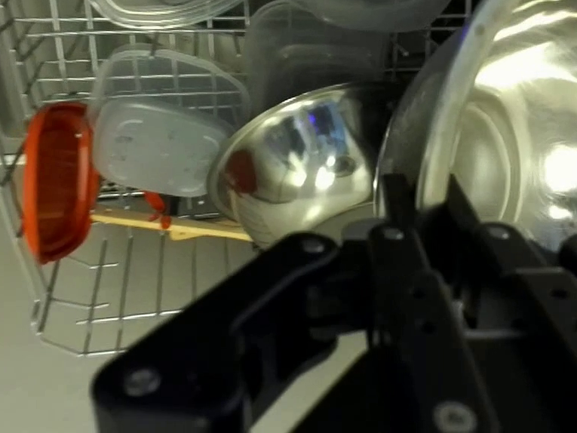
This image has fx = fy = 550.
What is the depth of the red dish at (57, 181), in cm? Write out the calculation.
Physical size ≈ 16.2 cm
Edges: (57, 259), (64, 102)
Size in pixels = √((64 − 57)² + (259 − 102)²) = 157 px
Distance from the camera = focal length × physical size / size in pixels = 550 × 16.2 / 157 = 56.8 cm
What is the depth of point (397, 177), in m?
0.17
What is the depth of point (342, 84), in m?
0.56
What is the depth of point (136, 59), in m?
0.57
